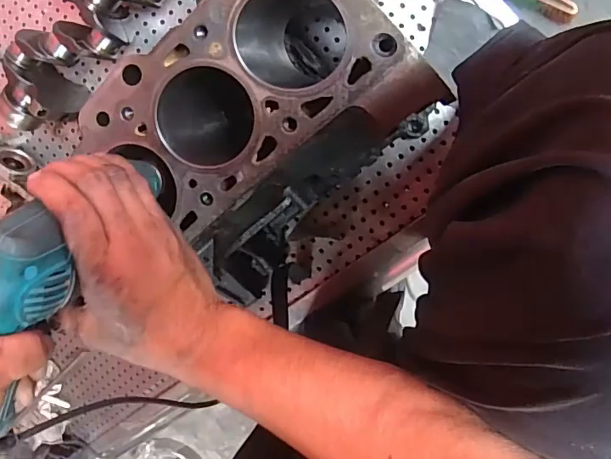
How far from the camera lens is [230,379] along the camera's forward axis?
0.931 ft

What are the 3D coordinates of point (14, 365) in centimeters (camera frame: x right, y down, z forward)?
(-15.3, 6.7, 23.8)

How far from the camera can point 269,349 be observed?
28.7cm

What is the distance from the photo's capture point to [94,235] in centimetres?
26.1

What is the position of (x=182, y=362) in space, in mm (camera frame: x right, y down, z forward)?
(-72, 77, 294)

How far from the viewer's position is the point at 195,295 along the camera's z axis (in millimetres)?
308

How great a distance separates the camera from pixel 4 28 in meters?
0.599

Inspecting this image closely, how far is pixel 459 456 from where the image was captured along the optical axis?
0.220 m

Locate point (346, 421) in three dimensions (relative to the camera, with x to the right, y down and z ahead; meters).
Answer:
(0.023, 0.097, 0.255)

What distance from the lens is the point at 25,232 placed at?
0.772 ft

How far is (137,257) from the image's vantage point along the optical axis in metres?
0.278

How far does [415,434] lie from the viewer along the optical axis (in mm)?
235
